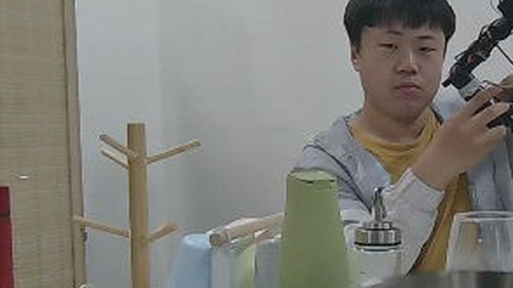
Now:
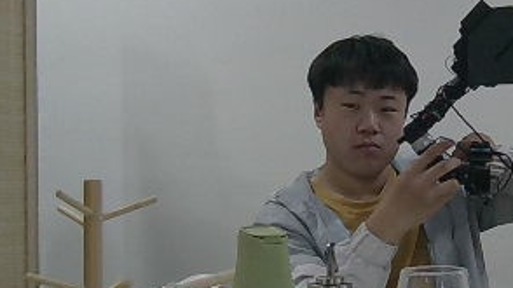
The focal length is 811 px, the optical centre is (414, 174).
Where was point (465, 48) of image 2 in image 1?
out of view
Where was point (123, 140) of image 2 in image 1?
[161, 83]
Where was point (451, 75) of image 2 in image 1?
[496, 15]
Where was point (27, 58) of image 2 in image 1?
[65, 0]
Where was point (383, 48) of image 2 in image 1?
out of view
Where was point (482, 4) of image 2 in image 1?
out of view
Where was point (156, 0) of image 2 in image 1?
out of view
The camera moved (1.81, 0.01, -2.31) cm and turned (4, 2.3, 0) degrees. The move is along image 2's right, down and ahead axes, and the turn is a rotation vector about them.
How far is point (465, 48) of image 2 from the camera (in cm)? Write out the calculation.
In image 1: out of view, so can't triangulate
Estimated depth: about 126.4 cm
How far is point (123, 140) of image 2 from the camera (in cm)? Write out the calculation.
In image 1: (161, 83)
Lens distortion: small
Without the rotation = (161, 83) rotated by (-4, -2.3, 0) degrees = (126, 139)
Disparity in x = 126 - 123 = 3 px, too small to triangulate
Estimated depth: about 271.3 cm
